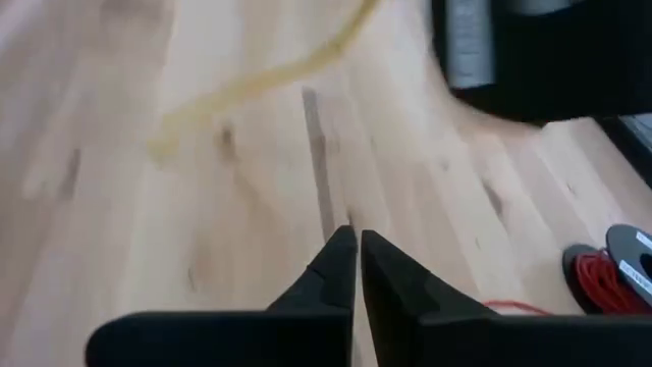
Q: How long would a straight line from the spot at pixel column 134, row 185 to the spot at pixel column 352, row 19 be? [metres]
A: 0.265 metres.
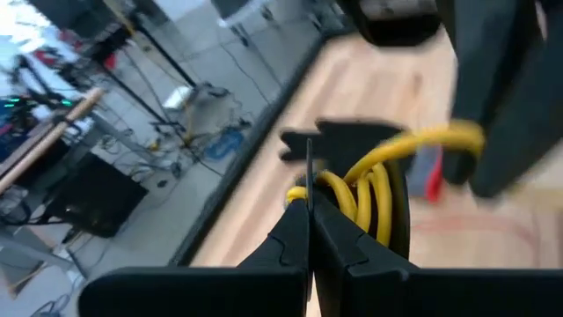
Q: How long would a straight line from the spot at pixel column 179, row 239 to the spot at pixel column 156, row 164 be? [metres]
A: 0.987 metres.
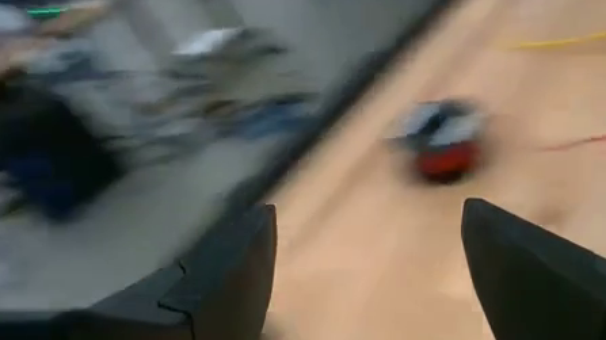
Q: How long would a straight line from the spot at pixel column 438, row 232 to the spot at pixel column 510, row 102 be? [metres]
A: 0.149 metres.
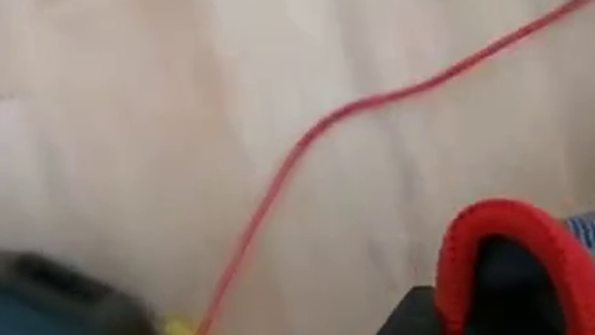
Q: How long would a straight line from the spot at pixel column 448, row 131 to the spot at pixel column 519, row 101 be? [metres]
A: 0.022 metres.
